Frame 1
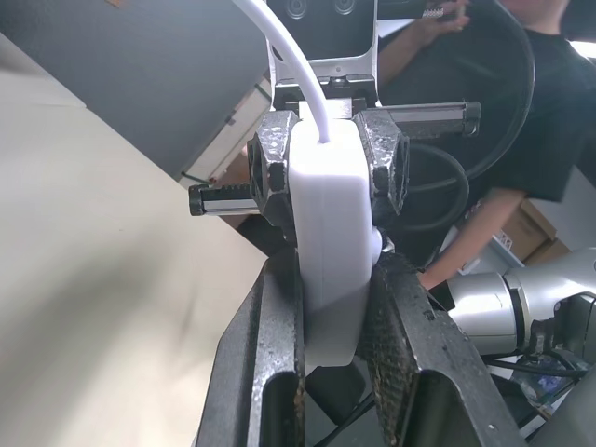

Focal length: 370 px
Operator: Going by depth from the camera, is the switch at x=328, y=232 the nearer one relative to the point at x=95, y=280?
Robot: yes
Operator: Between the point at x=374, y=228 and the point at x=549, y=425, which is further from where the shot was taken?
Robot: the point at x=549, y=425
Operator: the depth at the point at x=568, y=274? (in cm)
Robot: around 28.7 cm
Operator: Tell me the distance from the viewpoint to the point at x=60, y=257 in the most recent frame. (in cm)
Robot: around 28.4 cm
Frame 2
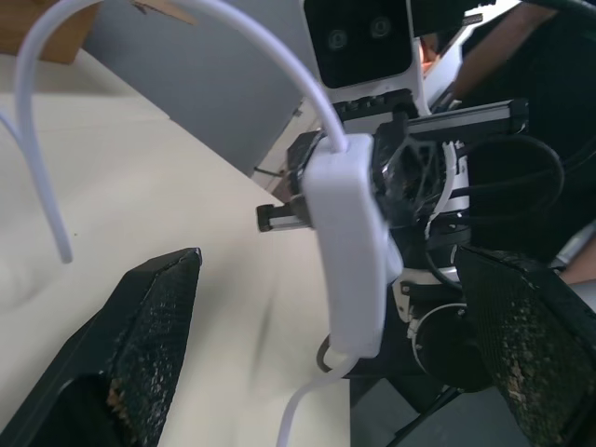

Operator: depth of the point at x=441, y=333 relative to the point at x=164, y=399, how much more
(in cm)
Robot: around 15.0 cm
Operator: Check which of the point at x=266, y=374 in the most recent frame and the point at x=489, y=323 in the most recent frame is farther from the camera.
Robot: the point at x=266, y=374 in the most recent frame
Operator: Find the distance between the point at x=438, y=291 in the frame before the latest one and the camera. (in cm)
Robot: around 30.8 cm
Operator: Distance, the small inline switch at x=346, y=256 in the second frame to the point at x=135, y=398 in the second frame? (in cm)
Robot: around 4.6 cm
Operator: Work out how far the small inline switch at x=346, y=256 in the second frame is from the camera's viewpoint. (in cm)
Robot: around 7.6 cm
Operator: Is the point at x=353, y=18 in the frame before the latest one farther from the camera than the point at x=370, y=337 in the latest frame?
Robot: yes
